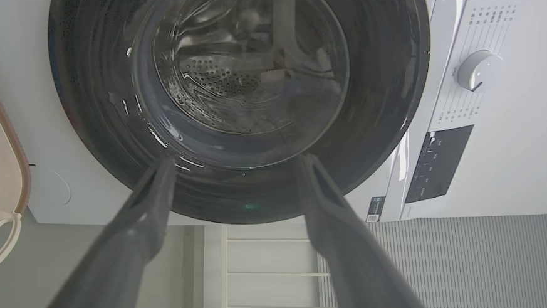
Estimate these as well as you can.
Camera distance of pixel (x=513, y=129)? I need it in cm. 55.3 centimetres.
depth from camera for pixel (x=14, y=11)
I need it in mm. 367 millimetres.
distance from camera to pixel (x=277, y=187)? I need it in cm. 52.2 centimetres.
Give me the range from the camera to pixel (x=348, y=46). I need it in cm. 41.8 centimetres.
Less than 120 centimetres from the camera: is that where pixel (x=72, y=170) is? Yep.
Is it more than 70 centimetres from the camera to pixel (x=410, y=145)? Nope.
